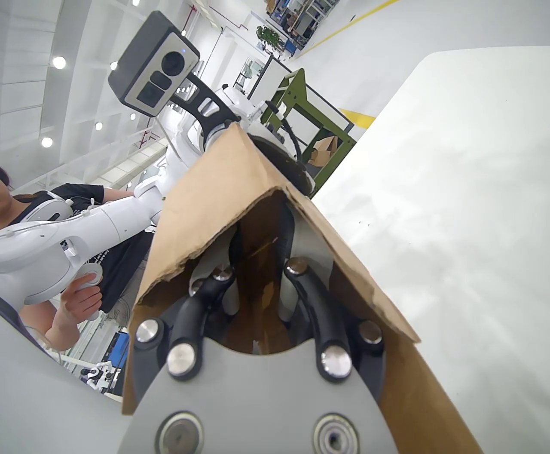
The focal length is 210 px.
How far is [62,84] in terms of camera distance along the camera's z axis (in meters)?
2.965

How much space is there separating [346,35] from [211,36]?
3.522 metres

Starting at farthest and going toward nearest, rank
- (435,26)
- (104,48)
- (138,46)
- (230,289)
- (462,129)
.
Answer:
(104,48), (435,26), (462,129), (138,46), (230,289)

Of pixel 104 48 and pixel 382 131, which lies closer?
pixel 382 131

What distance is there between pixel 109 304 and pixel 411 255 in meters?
0.682

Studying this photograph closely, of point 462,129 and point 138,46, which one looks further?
point 462,129

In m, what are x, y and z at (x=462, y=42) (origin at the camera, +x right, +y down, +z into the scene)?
(0.960, -0.879, 0.909)

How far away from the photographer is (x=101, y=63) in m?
3.343

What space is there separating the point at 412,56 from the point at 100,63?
15.816ft

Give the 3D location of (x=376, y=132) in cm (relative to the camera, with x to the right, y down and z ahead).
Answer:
(22.7, -18.4, 43.9)

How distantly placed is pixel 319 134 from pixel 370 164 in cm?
66.9

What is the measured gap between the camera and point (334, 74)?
210.4cm

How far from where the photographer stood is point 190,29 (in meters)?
4.145

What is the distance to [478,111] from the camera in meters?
0.265

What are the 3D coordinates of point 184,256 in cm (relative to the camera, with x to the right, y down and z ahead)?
(-3.4, 1.6, 7.8)

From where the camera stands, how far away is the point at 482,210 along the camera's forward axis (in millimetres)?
223

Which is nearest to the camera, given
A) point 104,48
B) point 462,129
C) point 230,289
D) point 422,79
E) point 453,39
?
point 230,289

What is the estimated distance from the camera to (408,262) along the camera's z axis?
279 mm

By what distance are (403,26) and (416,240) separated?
194.4 cm

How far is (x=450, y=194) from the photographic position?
263 mm

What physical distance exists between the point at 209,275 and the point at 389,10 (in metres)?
2.599

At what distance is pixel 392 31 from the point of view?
147.6cm

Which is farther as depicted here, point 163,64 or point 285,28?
point 285,28
